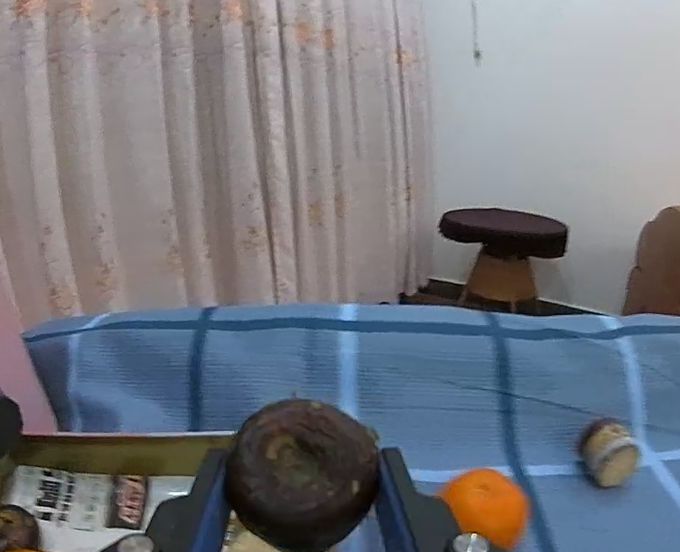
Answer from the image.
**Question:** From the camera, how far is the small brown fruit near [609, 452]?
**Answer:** Around 21.3 centimetres.

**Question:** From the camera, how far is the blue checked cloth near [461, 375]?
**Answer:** It's roughly 28.6 centimetres from the lens.

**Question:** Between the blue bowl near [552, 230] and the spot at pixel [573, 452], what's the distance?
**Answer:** I don't see a blue bowl.

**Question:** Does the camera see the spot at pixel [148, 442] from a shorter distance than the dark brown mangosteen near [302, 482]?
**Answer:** No

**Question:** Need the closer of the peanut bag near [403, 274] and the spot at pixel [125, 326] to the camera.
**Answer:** There isn't a peanut bag in this view.

